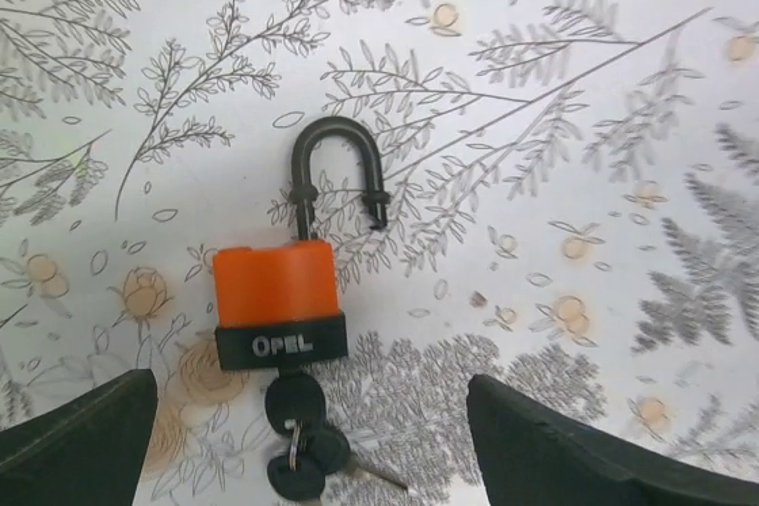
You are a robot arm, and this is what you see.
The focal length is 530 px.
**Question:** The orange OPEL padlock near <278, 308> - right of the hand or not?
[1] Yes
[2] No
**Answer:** [2]

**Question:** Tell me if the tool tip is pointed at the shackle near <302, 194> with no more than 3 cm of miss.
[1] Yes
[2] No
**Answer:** [1]

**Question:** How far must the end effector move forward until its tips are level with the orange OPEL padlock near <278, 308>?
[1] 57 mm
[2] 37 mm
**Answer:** [2]

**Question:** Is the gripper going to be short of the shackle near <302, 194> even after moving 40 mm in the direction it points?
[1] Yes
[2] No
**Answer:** [1]

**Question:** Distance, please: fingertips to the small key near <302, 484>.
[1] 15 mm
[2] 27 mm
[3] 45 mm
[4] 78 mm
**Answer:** [4]

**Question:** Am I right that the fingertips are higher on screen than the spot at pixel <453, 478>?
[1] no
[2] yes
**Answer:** [2]

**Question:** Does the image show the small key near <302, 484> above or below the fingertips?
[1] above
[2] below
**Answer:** [2]

